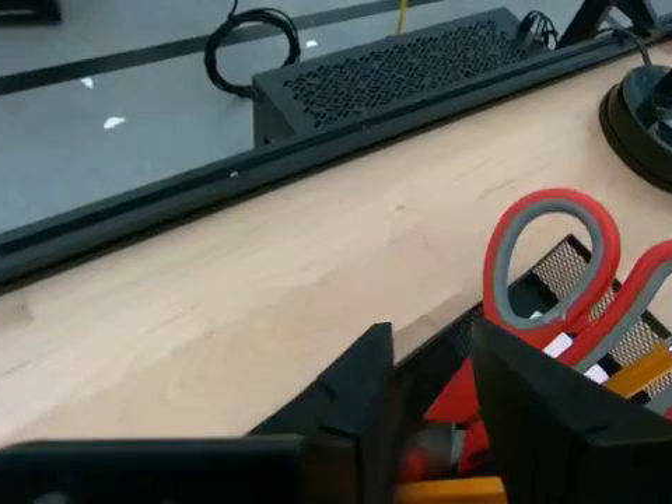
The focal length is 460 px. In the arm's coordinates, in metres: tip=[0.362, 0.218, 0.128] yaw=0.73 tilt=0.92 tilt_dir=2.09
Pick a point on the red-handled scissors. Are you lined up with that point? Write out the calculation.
Red-handled scissors: at (632, 298)
Where the gripper would land if lowered straight down: (337, 433)
Error right in the picture ≈ 0.059 m
Error up in the picture ≈ 0.014 m
Picture right, in the arm's axes = (cos(yaw), sin(yaw)) = (cos(0.73), sin(0.73)) = (0.745, 0.667)
Picture up, in the arm's axes = (-sin(yaw), cos(yaw)) = (-0.667, 0.745)
Move = error right · picture right + error up · picture up = 0.059 · (0.745, 0.667) + 0.014 · (-0.667, 0.745) = (0.035, 0.050) m
Target = tip + move = (0.362, 0.218) + (0.035, 0.050) = (0.397, 0.268) m
Length of the move = √(0.035² + 0.050²) = 0.061 m
Lined up (within 0.02 m)? 0.061 ≥ 0.02, so no
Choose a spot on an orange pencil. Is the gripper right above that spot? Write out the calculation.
Orange pencil: at (636, 371)
Where the gripper would land if lowered straight down: (337, 433)
Error right in the picture ≈ 0.066 m
Error up in the picture ≈ -0.003 m
Picture right, in the arm's axes = (cos(yaw), sin(yaw)) = (cos(0.73), sin(0.73)) = (0.745, 0.667)
Picture up, in the arm's axes = (-sin(yaw), cos(yaw)) = (-0.667, 0.745)
Move = error right · picture right + error up · picture up = 0.066 · (0.745, 0.667) + (-0.003) · (-0.667, 0.745) = (0.051, 0.042) m
Target = tip + move = (0.362, 0.218) + (0.051, 0.042) = (0.413, 0.260) m
Length of the move = √(0.051² + 0.042²) = 0.066 m
Lined up (within 0.02 m)? 0.066 ≥ 0.02, so no
